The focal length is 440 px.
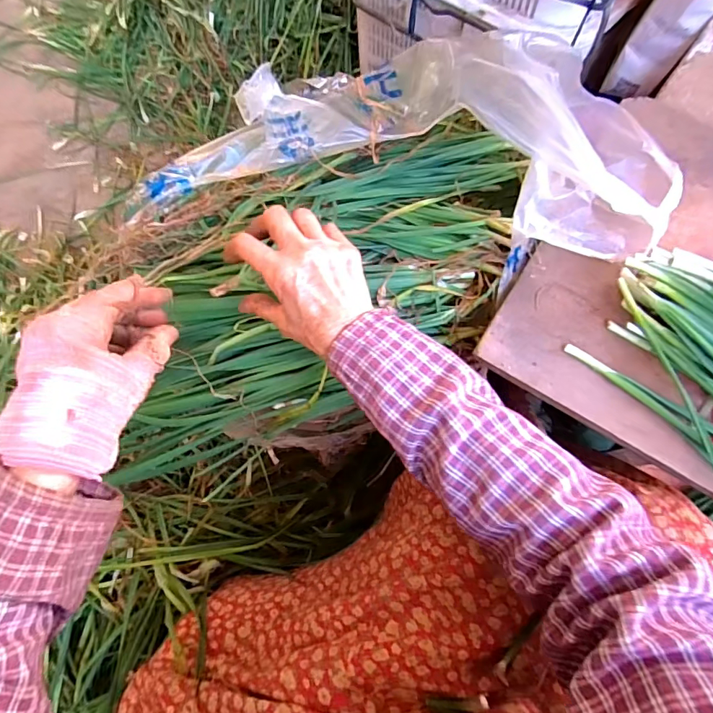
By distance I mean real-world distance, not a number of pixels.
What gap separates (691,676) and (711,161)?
1.843 ft

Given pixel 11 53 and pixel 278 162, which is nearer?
pixel 278 162

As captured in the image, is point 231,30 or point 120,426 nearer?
point 120,426

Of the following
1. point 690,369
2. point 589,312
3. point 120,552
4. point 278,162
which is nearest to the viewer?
point 690,369

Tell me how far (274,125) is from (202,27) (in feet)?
2.455

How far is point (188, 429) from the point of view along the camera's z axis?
40.0 cm

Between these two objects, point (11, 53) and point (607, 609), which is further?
point (11, 53)

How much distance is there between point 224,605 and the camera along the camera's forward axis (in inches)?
19.71

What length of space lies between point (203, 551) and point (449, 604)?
1.161ft

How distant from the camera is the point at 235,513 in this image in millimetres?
620

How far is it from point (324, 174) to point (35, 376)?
1.265 ft

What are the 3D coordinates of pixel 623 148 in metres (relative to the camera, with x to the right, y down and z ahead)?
(0.274, -0.213, 0.448)

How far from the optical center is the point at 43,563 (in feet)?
0.809

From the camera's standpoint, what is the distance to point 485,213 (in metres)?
0.502

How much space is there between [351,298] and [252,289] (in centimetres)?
10.5

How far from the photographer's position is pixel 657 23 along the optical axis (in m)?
0.638

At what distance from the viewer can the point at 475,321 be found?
1.657 feet

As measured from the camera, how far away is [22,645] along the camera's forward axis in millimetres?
243

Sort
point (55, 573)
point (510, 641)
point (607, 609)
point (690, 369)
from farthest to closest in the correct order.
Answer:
1. point (690, 369)
2. point (510, 641)
3. point (55, 573)
4. point (607, 609)

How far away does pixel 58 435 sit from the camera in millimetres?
248

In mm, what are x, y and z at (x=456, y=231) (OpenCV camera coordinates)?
(110, -138, 483)

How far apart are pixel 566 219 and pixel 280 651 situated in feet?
1.672

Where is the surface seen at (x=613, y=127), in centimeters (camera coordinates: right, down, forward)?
(26.4, -23.5, 44.9)
